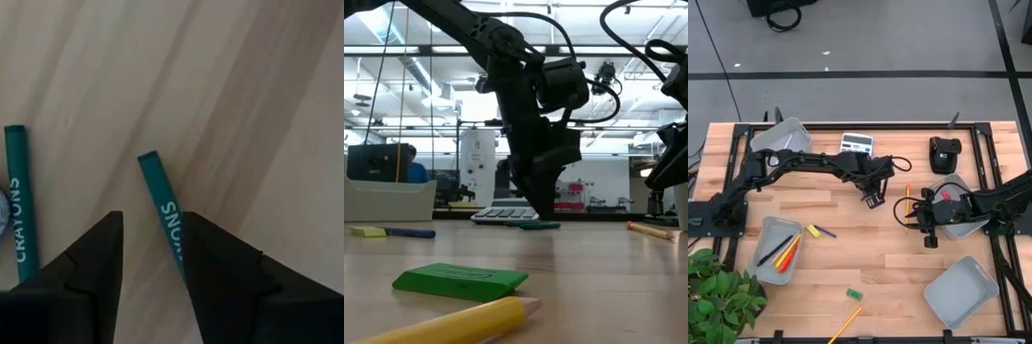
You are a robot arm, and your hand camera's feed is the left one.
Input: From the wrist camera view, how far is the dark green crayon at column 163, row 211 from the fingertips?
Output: I'd put it at 1.3cm.
